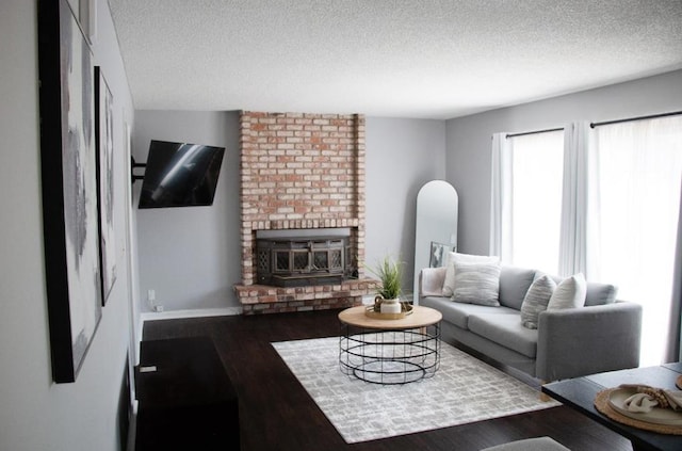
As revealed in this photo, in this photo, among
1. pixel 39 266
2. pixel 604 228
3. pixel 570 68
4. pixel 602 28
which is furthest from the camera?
pixel 604 228

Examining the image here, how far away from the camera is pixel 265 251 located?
6684mm

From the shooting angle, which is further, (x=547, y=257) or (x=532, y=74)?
(x=547, y=257)

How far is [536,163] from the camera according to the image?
592 centimetres

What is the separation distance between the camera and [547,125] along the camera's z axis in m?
5.75

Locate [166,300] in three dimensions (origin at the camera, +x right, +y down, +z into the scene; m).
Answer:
(-2.04, 0.87, 6.61)

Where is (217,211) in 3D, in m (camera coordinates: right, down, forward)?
(-1.47, -0.17, 6.74)

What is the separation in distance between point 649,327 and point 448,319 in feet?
5.47

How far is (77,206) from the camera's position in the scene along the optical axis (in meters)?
1.29

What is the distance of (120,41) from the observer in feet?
11.1

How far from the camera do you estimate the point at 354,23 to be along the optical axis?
3072 mm

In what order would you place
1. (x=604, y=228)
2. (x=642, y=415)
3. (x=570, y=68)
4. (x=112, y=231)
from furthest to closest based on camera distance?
1. (x=604, y=228)
2. (x=570, y=68)
3. (x=112, y=231)
4. (x=642, y=415)

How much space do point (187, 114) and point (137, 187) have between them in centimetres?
101

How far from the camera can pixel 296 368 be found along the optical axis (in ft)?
15.6

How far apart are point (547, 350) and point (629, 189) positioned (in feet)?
5.74

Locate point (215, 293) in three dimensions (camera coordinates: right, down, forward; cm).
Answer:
(-151, 82, 681)

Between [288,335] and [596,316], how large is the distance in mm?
2998

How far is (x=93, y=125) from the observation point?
5.64ft

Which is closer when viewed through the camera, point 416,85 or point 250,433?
point 250,433

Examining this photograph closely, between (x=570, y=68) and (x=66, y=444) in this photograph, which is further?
(x=570, y=68)

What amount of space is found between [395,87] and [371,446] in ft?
10.3

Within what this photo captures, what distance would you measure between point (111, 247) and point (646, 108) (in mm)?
4288

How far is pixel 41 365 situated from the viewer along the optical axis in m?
0.97
